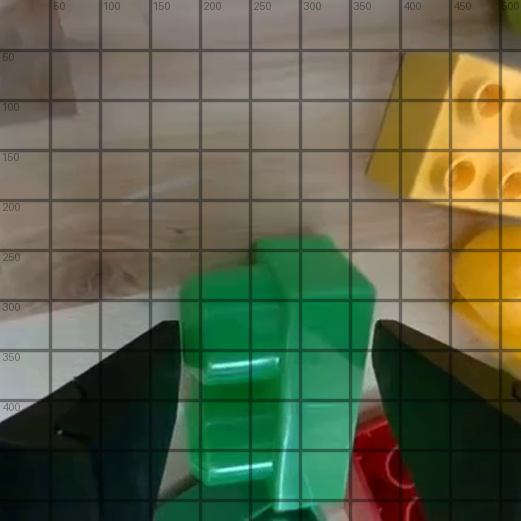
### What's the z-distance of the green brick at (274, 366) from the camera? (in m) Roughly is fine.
Looks like 0.10 metres.

